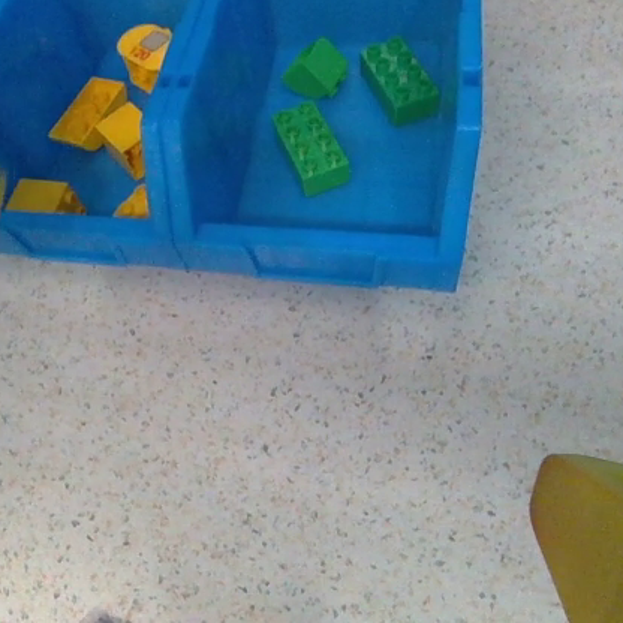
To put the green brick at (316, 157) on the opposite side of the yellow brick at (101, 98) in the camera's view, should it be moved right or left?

left

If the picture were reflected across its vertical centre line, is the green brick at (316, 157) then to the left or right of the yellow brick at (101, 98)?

left

